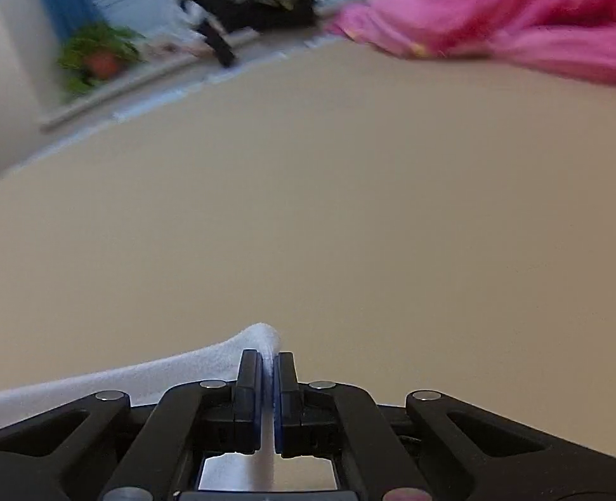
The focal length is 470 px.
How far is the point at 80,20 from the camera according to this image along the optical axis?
209.7cm

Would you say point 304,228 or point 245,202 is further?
point 245,202

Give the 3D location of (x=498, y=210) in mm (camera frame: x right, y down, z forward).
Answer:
(172, -36, 402)

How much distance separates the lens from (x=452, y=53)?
83.3cm

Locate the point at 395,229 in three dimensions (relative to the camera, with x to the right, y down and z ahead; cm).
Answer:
(7.9, -1.9, 42.6)

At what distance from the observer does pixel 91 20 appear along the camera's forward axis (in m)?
2.117

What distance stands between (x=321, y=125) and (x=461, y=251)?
0.411m

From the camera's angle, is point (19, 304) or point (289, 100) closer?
point (19, 304)

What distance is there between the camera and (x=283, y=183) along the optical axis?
1.905ft

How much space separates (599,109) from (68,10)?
8.195ft

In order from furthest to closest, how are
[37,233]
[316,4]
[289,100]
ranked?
[316,4]
[289,100]
[37,233]

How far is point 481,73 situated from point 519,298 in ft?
1.829

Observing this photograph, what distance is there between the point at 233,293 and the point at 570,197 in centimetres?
32.0

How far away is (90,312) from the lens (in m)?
0.459

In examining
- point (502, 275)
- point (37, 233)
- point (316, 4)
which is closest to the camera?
point (502, 275)

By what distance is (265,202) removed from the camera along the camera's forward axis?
0.549m

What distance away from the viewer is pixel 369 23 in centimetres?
105.8

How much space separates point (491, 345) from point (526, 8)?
0.671 metres

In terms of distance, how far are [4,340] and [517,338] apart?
525 mm

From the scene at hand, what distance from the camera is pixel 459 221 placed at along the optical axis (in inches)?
16.06

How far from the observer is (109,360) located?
1.255 feet

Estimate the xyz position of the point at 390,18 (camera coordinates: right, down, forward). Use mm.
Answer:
(183, -498, 926)

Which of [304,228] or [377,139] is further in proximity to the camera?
[377,139]
